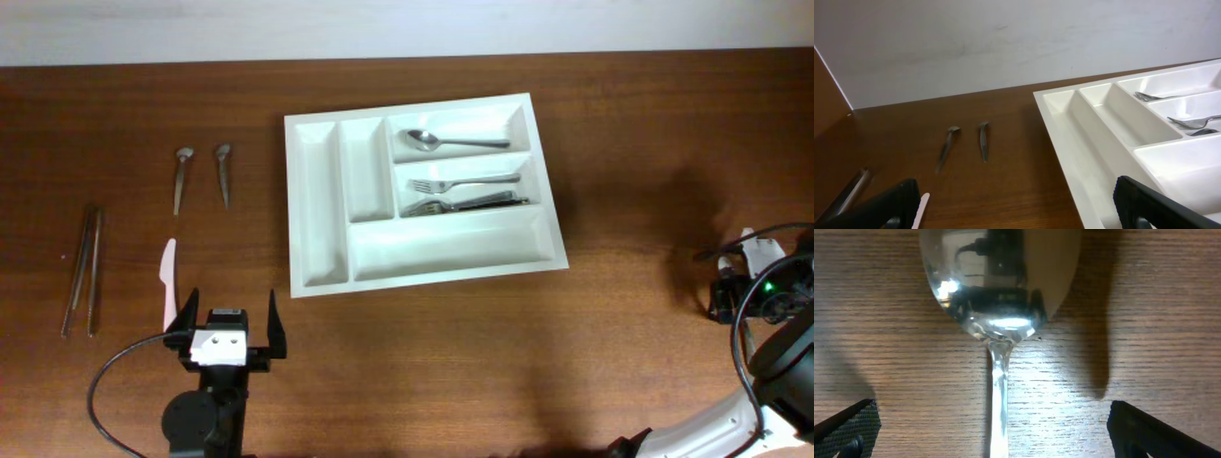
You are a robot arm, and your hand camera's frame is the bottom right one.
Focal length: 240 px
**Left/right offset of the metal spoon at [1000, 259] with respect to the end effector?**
0.3 cm to the right, roughly.

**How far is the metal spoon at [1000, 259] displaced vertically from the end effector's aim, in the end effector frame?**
That's 6.0 cm up, gripper frame.

